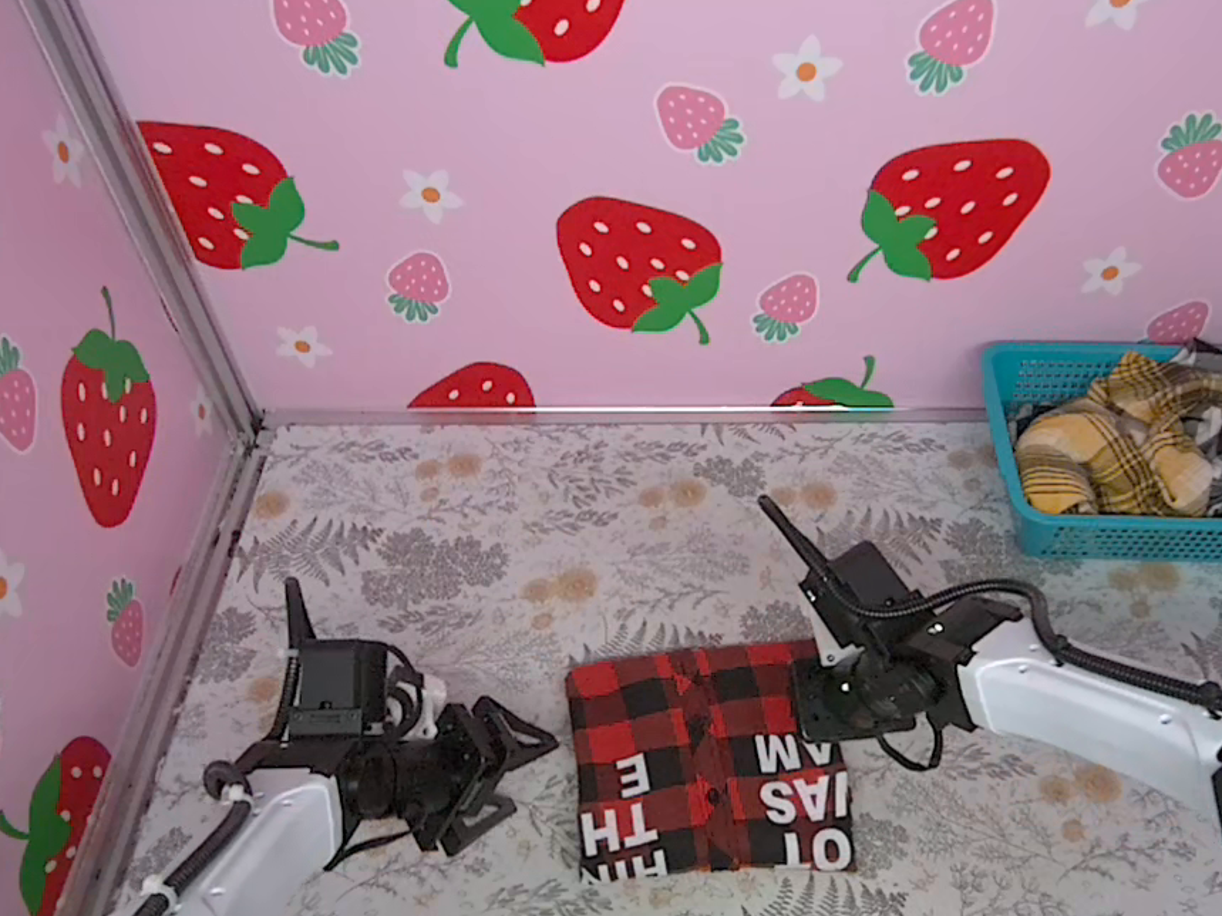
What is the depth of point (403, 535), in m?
1.129
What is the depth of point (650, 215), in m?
1.064
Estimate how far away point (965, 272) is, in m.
1.129
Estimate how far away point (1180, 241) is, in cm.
110.2
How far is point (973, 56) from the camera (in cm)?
94.8
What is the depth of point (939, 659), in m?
0.653
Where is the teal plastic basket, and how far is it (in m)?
(1020, 373), 1.180 m
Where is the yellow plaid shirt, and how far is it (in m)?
(1147, 441), 1.076 m
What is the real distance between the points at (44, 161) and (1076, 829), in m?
1.079
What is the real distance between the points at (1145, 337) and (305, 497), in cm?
97.1
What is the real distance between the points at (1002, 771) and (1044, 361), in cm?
48.4
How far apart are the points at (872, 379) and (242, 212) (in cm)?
71.3
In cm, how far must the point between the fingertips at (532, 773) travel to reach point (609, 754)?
7.8
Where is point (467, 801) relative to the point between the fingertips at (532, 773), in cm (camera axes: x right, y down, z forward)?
-3.6, -0.1, -9.0
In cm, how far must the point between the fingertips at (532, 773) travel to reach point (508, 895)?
10.7
